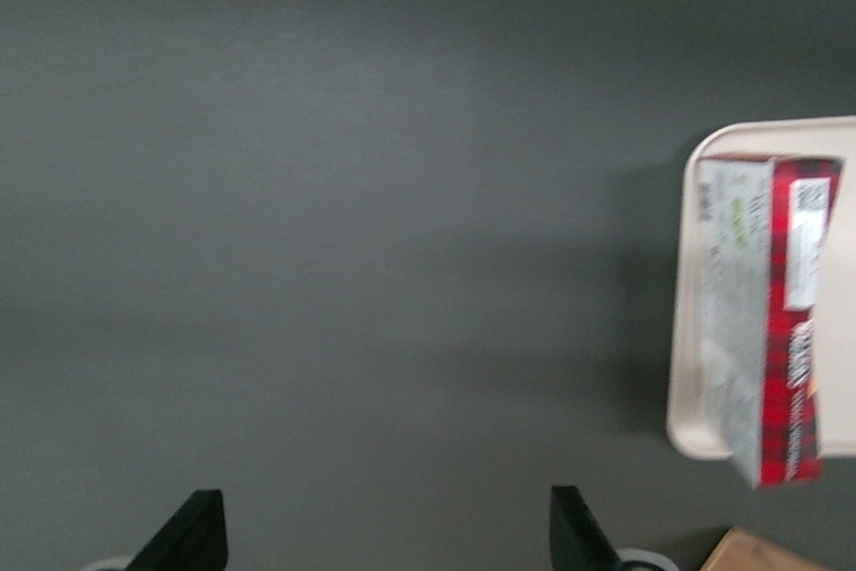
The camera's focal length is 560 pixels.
### How far ahead of the fingertips is the box seen at [773, 320], measured along the gripper's pointing direction? Roughly is fine.
0.18 meters

### Is the box seen at [773, 320] rightward of where the gripper currently is? True or false?
true

### Up or down from the gripper's aim in the wrist cam: how far to the box seen at [773, 320]? Roughly is fine.
0.02 meters up

